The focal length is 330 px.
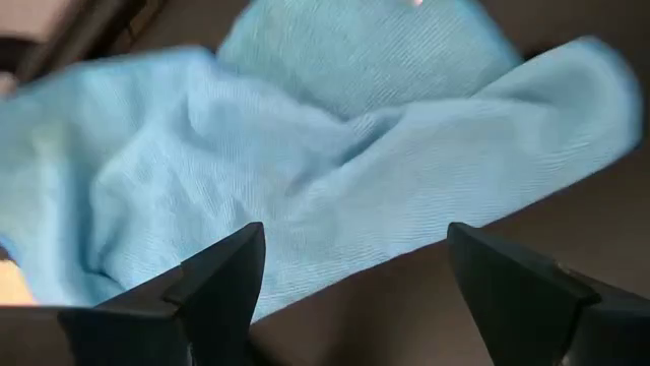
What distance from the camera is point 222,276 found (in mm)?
74

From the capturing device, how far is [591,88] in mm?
143

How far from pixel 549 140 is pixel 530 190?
2.6cm

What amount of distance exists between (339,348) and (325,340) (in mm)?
12

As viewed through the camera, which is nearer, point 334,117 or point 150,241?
point 334,117

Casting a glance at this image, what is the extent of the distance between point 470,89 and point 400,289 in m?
0.130

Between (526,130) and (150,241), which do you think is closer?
(526,130)

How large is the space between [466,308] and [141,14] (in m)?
0.265

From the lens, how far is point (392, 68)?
0.168m

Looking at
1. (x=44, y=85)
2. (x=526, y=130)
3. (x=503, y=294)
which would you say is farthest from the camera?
(x=44, y=85)

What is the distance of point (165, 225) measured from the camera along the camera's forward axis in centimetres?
20.4

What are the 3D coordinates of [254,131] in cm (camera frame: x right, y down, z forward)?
(-4.0, -3.0, 18.0)

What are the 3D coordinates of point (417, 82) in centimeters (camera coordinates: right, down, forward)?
(4.6, -5.2, 16.6)

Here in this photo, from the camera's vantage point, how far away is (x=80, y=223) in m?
0.217

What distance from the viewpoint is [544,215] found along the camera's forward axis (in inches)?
7.44

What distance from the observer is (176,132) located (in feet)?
0.627

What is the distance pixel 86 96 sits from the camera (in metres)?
0.185
